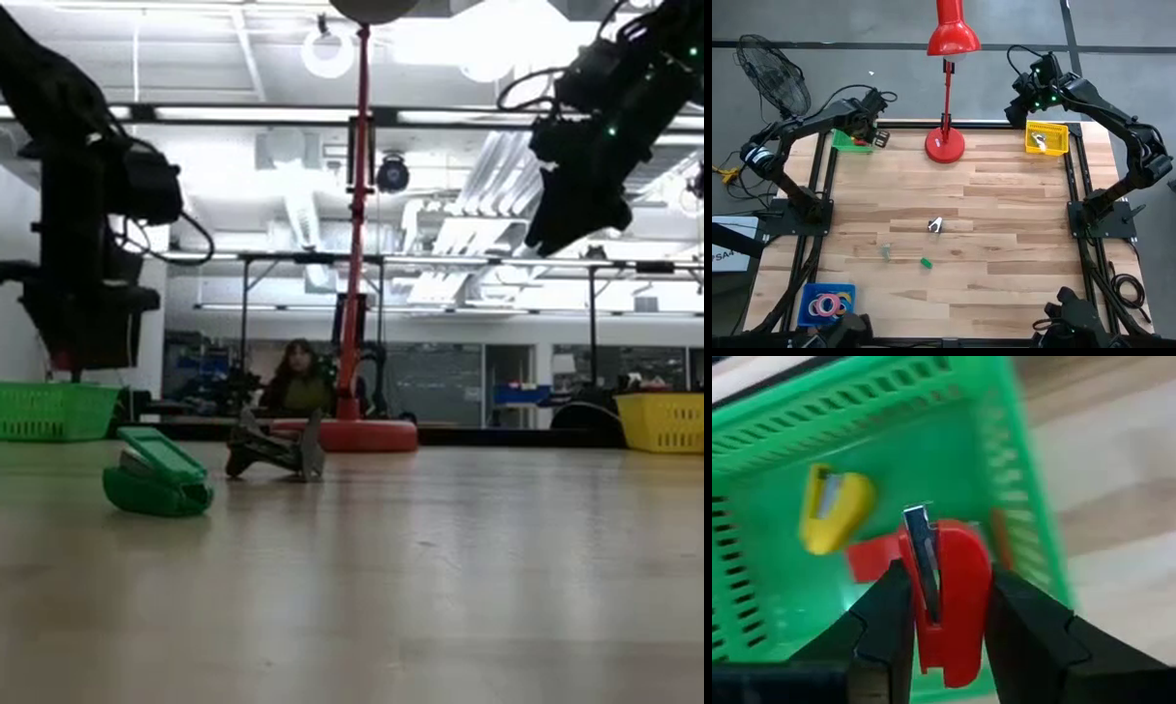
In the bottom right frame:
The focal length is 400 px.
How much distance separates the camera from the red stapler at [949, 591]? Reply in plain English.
The red stapler at [949, 591] has a depth from the camera of 9.6 cm.

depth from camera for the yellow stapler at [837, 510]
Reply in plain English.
The yellow stapler at [837, 510] is at a depth of 16.8 cm.

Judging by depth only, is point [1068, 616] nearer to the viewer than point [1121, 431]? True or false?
true

